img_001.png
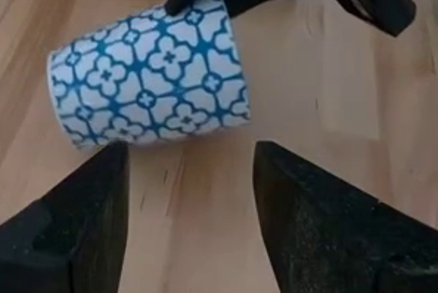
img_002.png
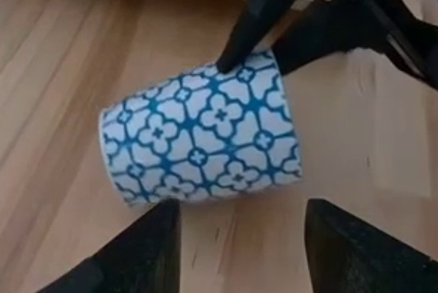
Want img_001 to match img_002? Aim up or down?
up
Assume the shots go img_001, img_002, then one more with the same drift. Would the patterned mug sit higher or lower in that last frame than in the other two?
lower
